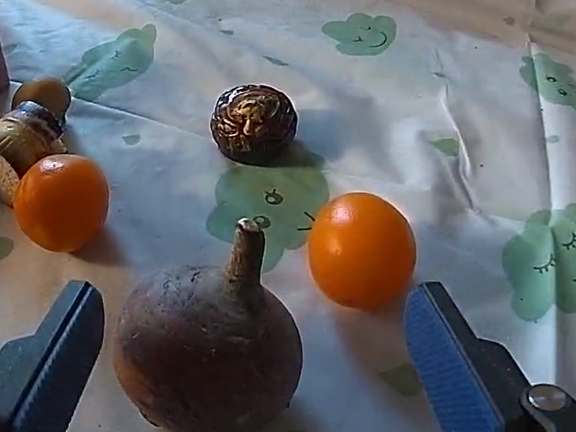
which way does the shrivelled brown fruit at (204,346) move in the image to get to the small orange citrus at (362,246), up or down?
Up

For the shrivelled brown fruit at (204,346) to end up at the small orange citrus, does it shift right or left?
Right

Would a finger opening of 0.6 in be too small for the small orange citrus? True or false?
True

